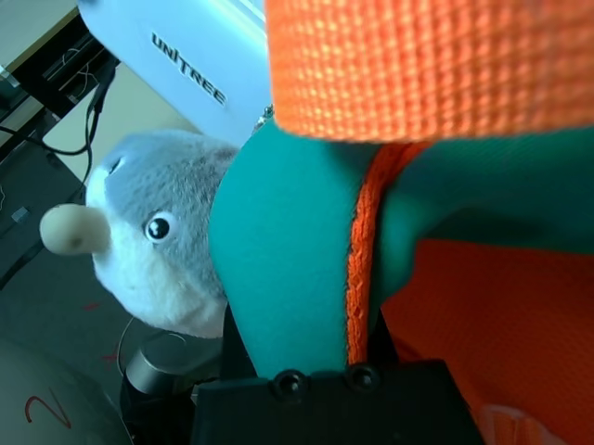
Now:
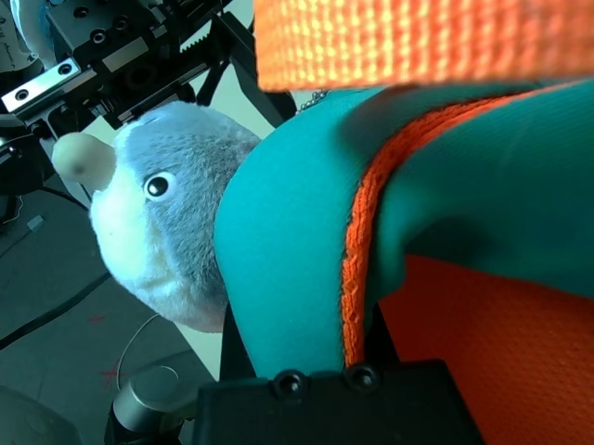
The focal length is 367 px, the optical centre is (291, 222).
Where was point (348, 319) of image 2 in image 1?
moved
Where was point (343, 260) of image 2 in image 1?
moved
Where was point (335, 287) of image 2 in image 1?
moved
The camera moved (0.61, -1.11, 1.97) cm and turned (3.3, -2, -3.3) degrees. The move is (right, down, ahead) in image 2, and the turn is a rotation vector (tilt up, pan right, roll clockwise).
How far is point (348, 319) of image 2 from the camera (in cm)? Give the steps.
Match in image 1: it moved, so can't triangulate
Estimated depth ≈ 7.5 cm
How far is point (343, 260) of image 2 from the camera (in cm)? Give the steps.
Match in image 1: it moved, so can't triangulate
Estimated depth ≈ 7.5 cm
